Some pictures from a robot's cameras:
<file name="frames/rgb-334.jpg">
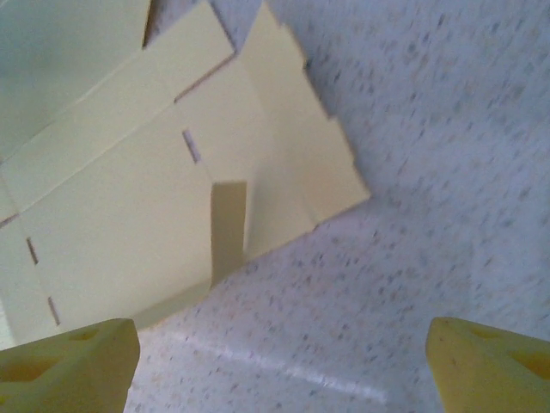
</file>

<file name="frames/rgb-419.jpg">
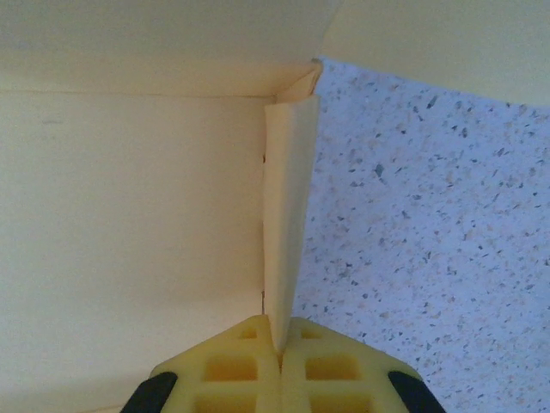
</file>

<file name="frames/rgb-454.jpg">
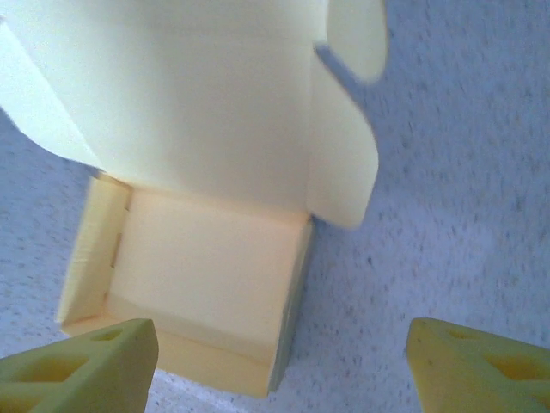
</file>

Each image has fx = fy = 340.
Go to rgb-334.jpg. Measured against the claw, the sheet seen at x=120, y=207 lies left.
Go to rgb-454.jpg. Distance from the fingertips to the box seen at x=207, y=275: 16 centimeters.
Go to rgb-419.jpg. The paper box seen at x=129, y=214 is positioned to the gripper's left.
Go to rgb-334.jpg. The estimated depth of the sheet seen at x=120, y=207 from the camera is 21 centimeters.
